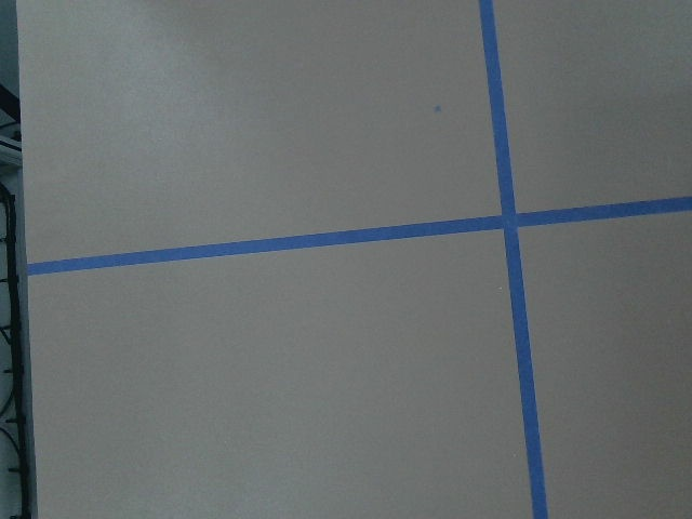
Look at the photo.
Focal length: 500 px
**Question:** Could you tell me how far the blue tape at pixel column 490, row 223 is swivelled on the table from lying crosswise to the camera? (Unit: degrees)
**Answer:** 5 deg

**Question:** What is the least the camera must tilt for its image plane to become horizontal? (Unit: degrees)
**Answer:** 9 deg

